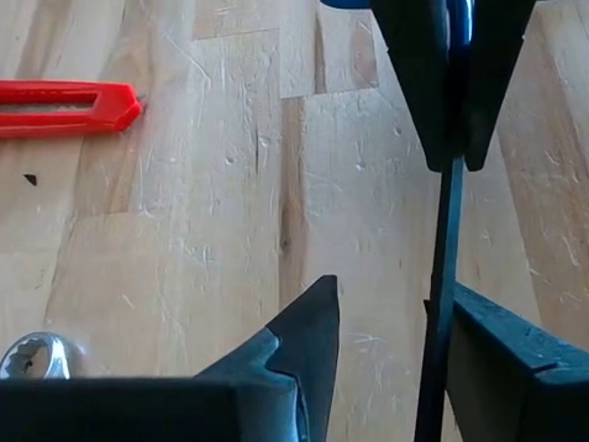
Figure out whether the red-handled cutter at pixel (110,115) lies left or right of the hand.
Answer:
left
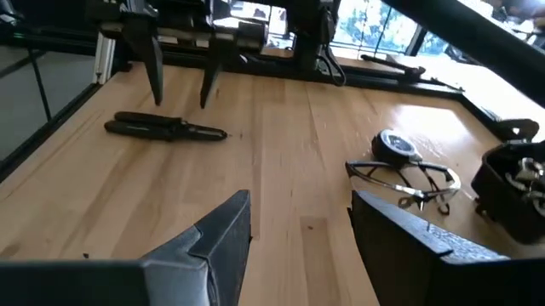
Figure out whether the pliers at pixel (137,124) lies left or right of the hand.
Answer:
left
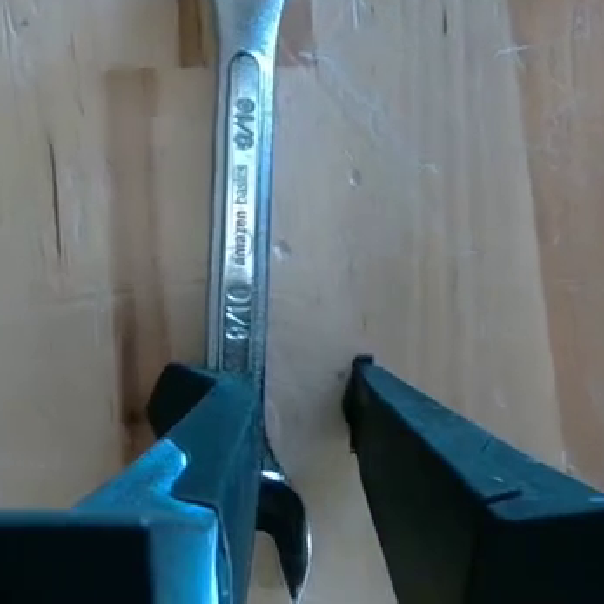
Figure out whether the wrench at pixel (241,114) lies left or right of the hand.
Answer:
left
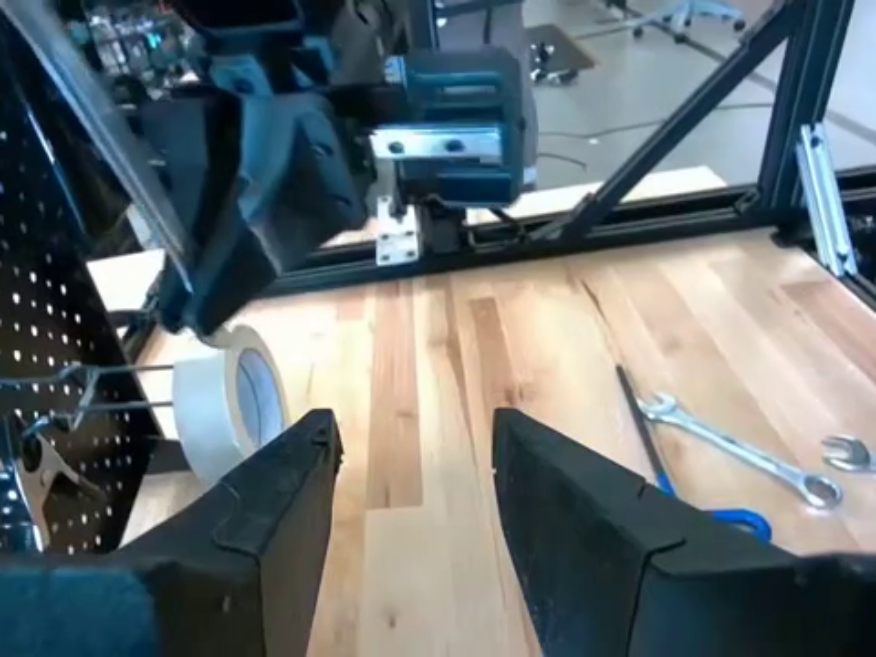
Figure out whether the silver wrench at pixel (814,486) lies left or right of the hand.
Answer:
right
